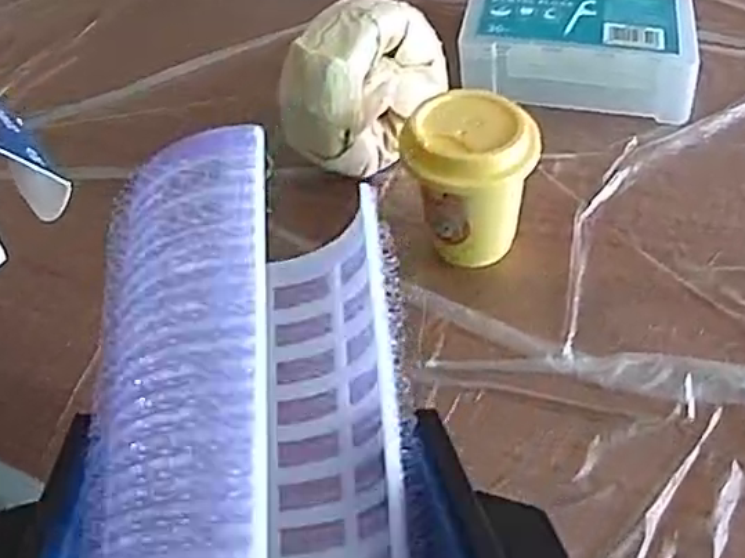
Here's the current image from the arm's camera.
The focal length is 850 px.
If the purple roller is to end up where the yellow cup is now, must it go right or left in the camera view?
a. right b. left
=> a
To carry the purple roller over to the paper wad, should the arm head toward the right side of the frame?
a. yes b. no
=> a
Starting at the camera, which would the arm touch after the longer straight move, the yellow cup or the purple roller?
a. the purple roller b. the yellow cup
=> b
